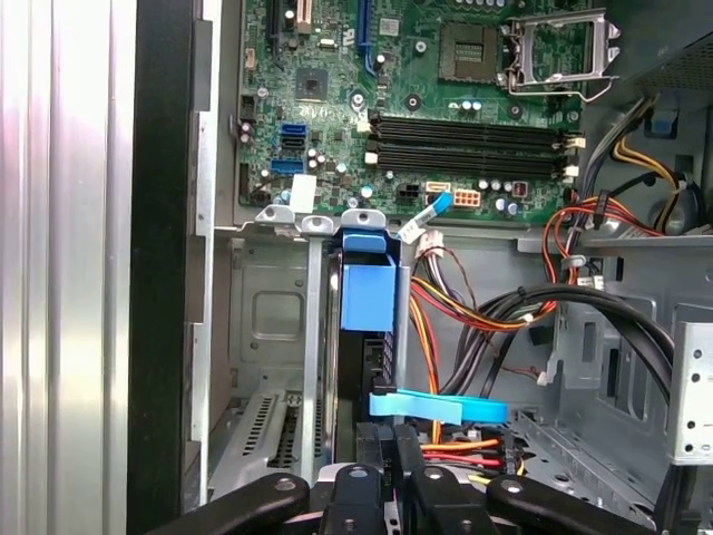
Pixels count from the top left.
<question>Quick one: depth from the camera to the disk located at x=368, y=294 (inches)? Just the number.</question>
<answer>6.9</answer>
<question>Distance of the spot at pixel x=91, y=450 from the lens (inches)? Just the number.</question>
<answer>12.9</answer>
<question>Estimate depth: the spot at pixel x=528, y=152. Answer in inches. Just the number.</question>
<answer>12.4</answer>
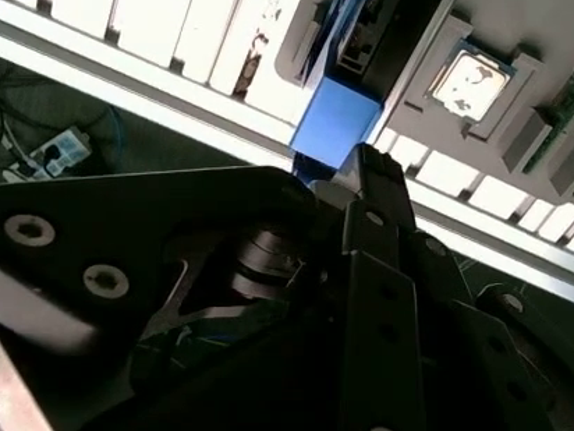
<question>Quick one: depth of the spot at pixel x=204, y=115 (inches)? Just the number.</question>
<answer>13.8</answer>
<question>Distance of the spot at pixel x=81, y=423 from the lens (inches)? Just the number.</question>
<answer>2.8</answer>
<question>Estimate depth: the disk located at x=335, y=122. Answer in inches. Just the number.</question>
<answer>6.7</answer>
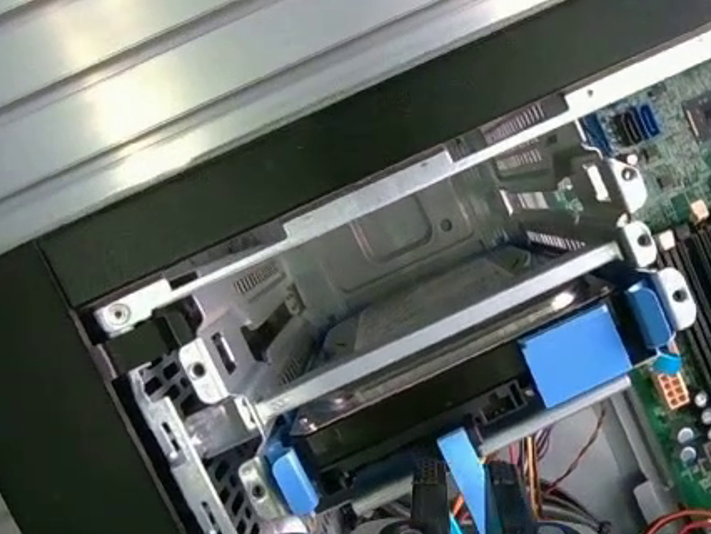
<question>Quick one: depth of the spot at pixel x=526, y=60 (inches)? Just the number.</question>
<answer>6.0</answer>
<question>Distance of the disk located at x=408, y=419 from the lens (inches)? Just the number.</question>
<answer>7.2</answer>
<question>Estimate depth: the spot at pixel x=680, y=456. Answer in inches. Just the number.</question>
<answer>12.3</answer>
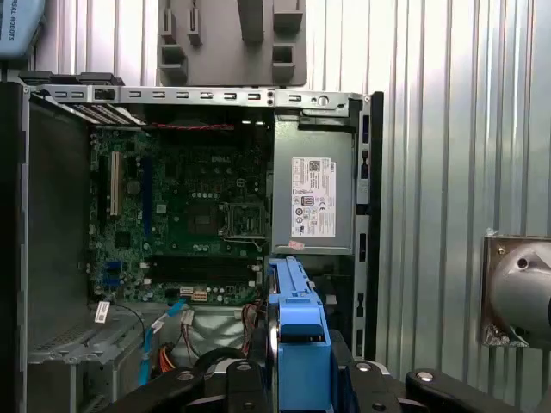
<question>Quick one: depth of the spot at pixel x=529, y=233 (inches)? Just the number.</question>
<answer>19.5</answer>
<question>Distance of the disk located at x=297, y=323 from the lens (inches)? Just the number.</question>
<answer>5.6</answer>
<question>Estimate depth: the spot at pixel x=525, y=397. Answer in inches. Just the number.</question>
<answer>19.7</answer>
